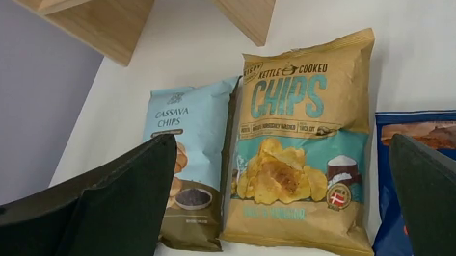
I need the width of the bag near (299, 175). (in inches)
About 6.7in

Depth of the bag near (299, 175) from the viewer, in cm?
About 44.3cm

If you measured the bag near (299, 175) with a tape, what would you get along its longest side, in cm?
About 24.6cm

